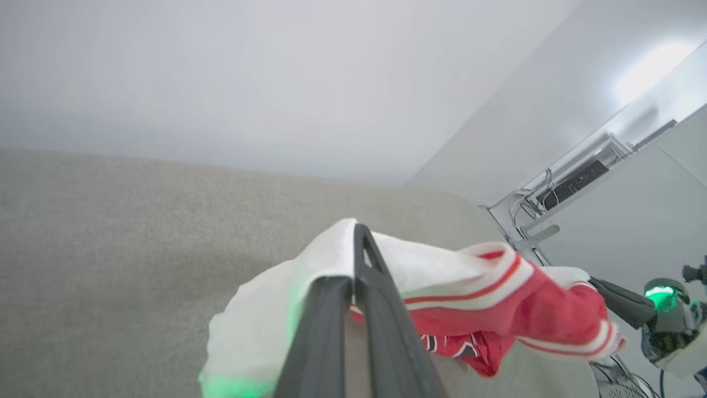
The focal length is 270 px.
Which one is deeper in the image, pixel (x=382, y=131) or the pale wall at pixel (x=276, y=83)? That's pixel (x=382, y=131).
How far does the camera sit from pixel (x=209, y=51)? 31.9 cm or so.
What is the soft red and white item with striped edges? It is a piece of fabric that appears to be a garment.
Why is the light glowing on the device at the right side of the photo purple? The glowing light on that device is not purple; it is green.
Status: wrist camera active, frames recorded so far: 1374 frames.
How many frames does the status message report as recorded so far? The status message reports 1374 frames recorded so far.
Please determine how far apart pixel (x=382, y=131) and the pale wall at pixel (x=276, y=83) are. Around 23.3 cm, point to point.
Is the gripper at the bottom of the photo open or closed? The gripper appears to be closed, with its fingers pinching white fabric.
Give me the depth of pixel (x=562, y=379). Estimated at 40.0 cm.
